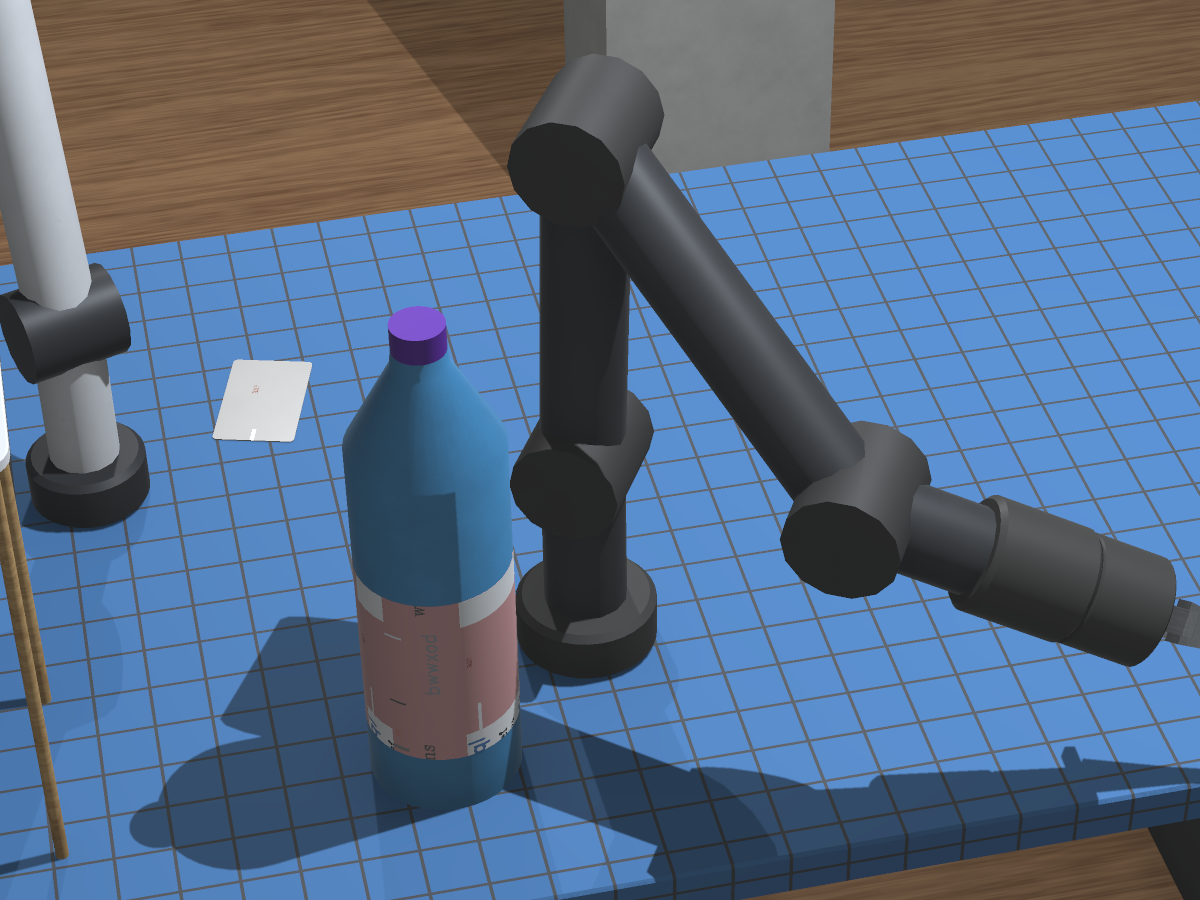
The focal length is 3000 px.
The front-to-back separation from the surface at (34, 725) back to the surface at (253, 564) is 0.8 feet.
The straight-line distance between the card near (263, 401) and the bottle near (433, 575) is 1.4 feet.
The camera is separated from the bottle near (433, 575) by 5.2 feet.
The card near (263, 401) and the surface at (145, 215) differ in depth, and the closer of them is the card near (263, 401).
